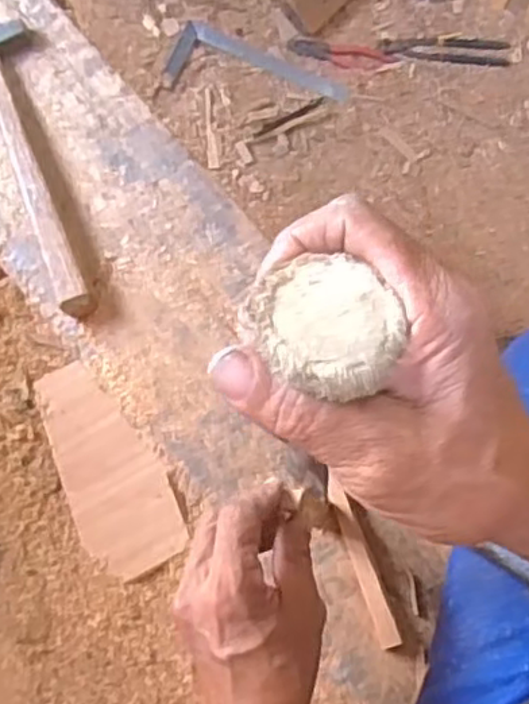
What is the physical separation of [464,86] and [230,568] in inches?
43.41

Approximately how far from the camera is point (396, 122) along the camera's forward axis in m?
1.311

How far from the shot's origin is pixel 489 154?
1.290 meters

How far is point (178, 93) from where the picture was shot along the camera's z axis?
1333mm

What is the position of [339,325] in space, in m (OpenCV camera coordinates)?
(0.024, -0.008, 0.249)

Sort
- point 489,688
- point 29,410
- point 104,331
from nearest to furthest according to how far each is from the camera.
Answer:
point 489,688, point 104,331, point 29,410

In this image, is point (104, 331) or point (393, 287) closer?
point (393, 287)

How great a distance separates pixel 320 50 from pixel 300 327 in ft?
3.969

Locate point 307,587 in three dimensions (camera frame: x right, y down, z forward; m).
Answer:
(0.025, 0.133, 0.461)

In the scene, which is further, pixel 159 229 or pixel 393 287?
pixel 159 229

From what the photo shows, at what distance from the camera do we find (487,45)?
1313 mm

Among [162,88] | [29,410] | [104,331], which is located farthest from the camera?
[162,88]

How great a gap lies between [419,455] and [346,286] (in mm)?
59

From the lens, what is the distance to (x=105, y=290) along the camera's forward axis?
677 millimetres

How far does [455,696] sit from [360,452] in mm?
300

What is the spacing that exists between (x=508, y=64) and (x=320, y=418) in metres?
1.235

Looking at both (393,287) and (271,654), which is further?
(271,654)

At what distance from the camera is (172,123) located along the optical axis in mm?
1315

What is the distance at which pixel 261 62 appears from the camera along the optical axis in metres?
1.341

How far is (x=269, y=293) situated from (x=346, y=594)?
399 mm

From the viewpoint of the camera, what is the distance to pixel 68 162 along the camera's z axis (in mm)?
708

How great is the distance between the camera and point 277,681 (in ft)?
1.393

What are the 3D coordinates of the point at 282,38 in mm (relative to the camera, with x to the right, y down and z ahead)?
(33, -540, 1351)
